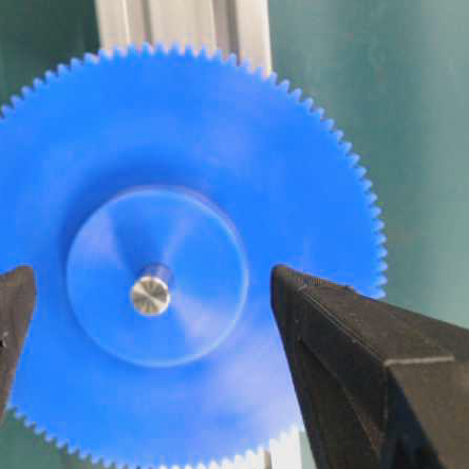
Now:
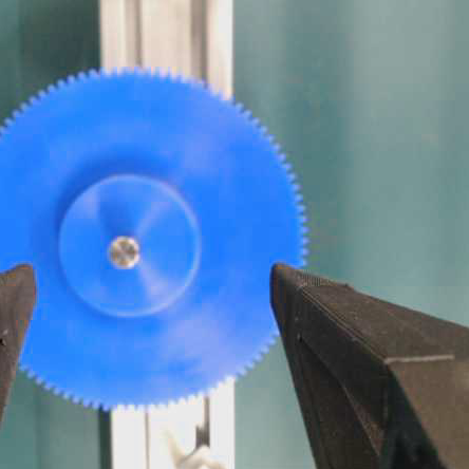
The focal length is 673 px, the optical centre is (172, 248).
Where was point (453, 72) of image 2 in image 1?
out of view
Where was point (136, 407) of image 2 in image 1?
[182, 467]
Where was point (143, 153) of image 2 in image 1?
[165, 156]
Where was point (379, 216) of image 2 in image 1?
[468, 202]
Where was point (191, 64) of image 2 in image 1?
[215, 26]
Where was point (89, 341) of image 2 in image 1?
[115, 395]
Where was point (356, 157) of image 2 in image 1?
[435, 131]
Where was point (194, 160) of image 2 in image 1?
[233, 159]
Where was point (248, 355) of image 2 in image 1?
hidden
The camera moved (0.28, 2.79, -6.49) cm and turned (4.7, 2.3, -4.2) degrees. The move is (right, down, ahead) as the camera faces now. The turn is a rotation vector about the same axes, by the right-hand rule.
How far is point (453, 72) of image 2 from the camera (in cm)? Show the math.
In image 1: out of view, so can't triangulate
Depth ≈ 32.0 cm
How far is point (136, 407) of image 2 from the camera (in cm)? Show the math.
In image 1: (182, 467)
Lens distortion: small
With the camera's turn undone = (182, 467) rotated by (-4.7, -2.3, 4.2) degrees = (136, 529)
Disparity in y = 529 − 407 = 122 px
Pixels from centre = 529 − 248 = 281 px
Depth = (focal length × move down − pixels from centre × move ahead) / disparity = (673 × 2.79 − 281 × (-6.49)) / 122 = (1877.67 − (-1823.69)) / 122 = 3701.36 / 122 = 30.3 cm
